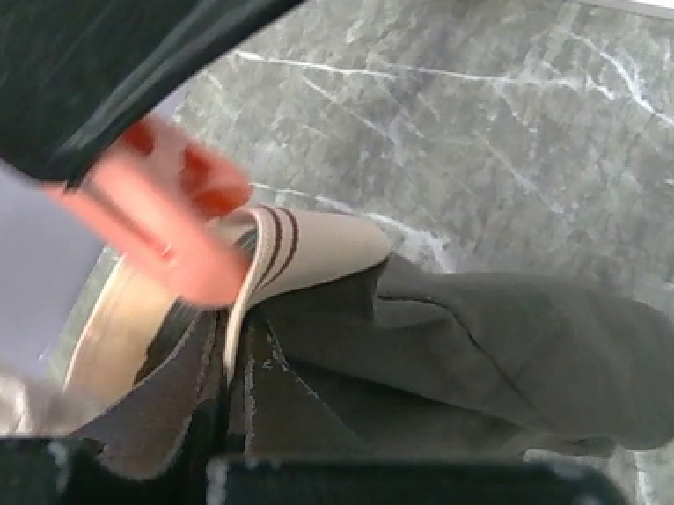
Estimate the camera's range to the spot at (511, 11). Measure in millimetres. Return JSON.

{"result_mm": 463}

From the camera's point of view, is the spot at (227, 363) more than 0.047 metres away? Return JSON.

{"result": true}

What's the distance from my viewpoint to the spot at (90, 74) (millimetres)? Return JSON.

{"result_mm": 81}

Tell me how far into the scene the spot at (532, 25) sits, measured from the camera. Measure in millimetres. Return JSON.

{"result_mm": 455}

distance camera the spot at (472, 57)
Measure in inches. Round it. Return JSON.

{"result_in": 18}

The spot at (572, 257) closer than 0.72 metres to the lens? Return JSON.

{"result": true}

